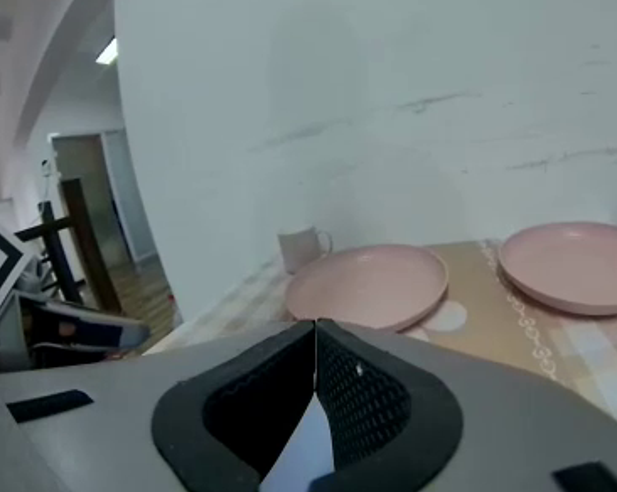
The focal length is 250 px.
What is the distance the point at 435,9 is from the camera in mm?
321

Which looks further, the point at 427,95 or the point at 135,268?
the point at 135,268

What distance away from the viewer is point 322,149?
527 millimetres

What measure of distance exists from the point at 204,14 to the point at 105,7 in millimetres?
1800

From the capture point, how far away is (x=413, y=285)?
39.3cm

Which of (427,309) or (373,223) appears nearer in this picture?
(427,309)

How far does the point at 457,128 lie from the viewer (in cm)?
40.2

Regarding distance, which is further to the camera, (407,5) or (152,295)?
(152,295)

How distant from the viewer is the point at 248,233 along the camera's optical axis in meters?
0.701

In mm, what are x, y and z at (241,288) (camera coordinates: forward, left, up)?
(532, 138, -92)

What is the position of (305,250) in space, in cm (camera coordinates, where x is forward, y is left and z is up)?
(51.3, 0.5, -0.9)

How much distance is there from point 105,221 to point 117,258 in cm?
66.2

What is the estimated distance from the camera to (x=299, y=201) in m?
0.598

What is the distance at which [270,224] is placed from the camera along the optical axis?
2.162 ft

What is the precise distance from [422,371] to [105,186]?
497.2 cm

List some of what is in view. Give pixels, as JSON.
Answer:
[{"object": "blue plate", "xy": [299, 472]}]

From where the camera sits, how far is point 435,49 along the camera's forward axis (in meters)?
0.357

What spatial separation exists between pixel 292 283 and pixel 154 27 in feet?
3.066
